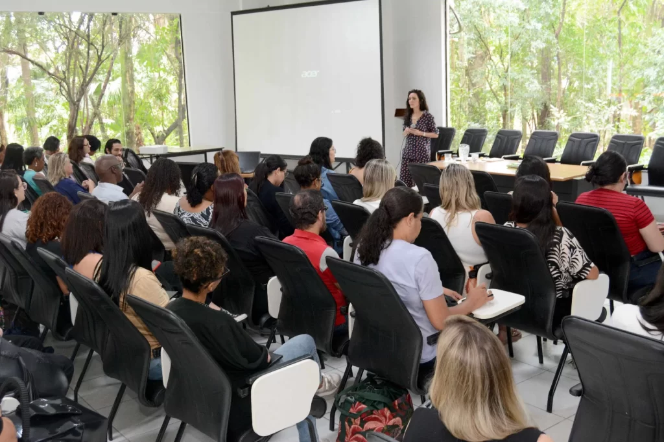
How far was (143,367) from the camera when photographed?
9.61 feet

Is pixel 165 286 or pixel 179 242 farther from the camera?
pixel 165 286

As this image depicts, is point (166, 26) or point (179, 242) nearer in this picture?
point (179, 242)

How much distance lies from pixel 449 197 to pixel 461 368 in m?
2.51

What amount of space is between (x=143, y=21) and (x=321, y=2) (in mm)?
3376

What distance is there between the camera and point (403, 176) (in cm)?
866

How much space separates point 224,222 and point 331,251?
87cm

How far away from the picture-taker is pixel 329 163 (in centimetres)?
629

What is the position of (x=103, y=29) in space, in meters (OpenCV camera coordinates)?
(-3.93, -3.29, 11.30)

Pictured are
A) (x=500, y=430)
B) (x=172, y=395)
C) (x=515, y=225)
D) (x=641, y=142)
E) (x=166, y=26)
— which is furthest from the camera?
(x=166, y=26)

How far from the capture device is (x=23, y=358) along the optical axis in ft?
10.1

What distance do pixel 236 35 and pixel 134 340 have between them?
31.4 ft

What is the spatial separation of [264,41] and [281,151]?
192cm

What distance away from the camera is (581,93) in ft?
29.2

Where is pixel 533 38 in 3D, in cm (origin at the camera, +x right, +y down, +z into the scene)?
(283, -256, 923)

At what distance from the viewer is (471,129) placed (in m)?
9.46

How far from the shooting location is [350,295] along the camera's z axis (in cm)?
300

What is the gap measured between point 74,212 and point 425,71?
25.2 feet

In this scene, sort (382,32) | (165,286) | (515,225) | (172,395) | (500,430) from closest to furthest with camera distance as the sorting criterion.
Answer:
(500,430) < (172,395) < (515,225) < (165,286) < (382,32)

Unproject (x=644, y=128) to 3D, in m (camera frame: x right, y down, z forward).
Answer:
(3.99, -1.18, 8.40)

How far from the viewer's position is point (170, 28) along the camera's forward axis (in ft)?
38.6

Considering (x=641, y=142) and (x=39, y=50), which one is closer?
(x=641, y=142)

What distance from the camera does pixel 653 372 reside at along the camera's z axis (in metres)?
1.94
